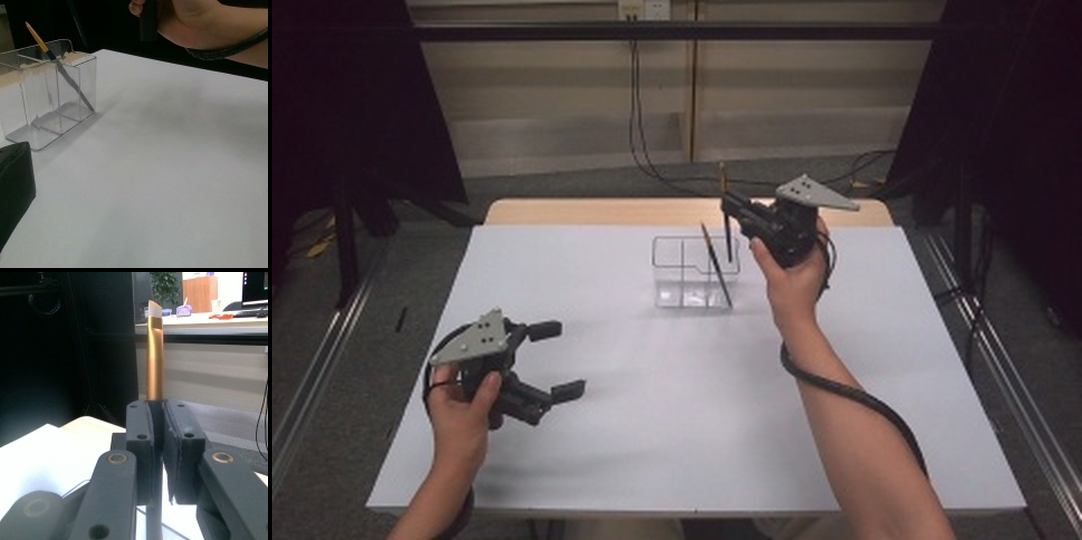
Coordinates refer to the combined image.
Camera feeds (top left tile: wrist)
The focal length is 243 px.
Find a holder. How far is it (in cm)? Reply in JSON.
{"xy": [41, 97], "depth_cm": 26.4}
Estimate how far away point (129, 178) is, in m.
0.263
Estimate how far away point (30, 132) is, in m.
0.277
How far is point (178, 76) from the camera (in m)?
0.547
